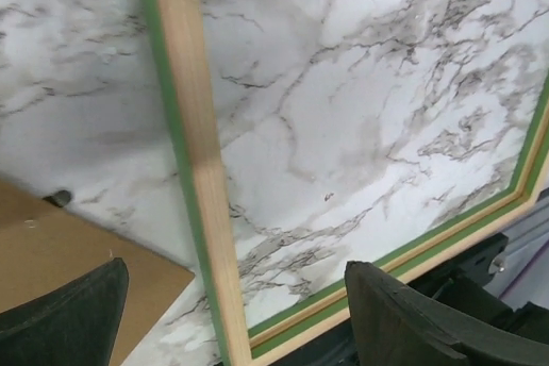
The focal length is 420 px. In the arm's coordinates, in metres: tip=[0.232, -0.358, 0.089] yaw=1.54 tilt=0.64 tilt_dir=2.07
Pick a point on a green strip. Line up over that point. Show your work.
Green strip: at (196, 217)
Where the gripper would land: (162, 191)
Error right in the picture ≈ 0.012 m
Error up in the picture ≈ -0.013 m
Picture right, in the arm's axes = (cos(yaw), sin(yaw)) = (cos(1.54), sin(1.54)) = (0.031, 1.000)
Picture up, in the arm's axes = (-sin(yaw), cos(yaw)) = (-1.000, 0.031)
Move = error right × picture right + error up × picture up = 0.012 × (0.031, 1.000) + (-0.013) × (-1.000, 0.031) = (0.013, 0.012) m
Target = tip + move = (0.232, -0.358) + (0.013, 0.012) = (0.245, -0.346) m
Distance to move = √(0.013² + 0.012²) = 0.018 m
Already lined up (within 0.02 m)? 0.018 < 0.02, so yes
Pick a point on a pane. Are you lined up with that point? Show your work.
Pane: at (378, 84)
Where the gripper would land: (162, 191)
Error right in the picture ≈ 0.134 m
Error up in the picture ≈ 0.033 m
Picture right, in the arm's axes = (cos(yaw), sin(yaw)) = (cos(1.54), sin(1.54)) = (0.031, 1.000)
Picture up, in the arm's axes = (-sin(yaw), cos(yaw)) = (-1.000, 0.031)
Move = error right × picture right + error up × picture up = 0.134 × (0.031, 1.000) + 0.033 × (-1.000, 0.031) = (-0.029, 0.135) m
Target = tip + move = (0.232, -0.358) + (-0.029, 0.135) = (0.203, -0.223) m
Distance to move = √((-0.029)² + 0.135²) = 0.138 m
Lined up (within 0.02 m)? 0.138 ≥ 0.02, so no
